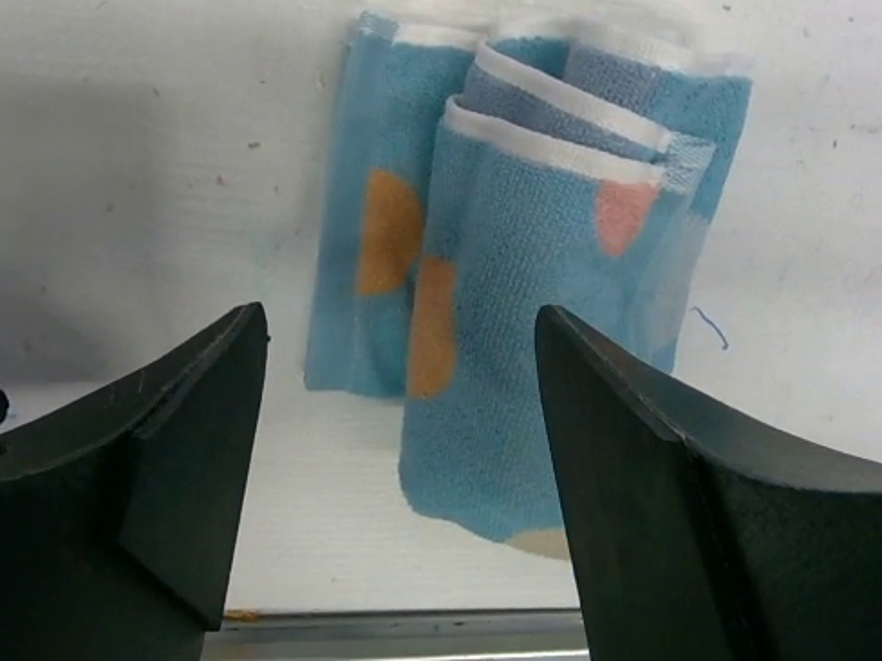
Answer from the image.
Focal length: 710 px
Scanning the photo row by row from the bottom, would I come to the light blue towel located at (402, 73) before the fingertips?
no

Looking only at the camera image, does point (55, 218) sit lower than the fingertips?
no

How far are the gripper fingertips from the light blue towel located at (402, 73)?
9.5 cm

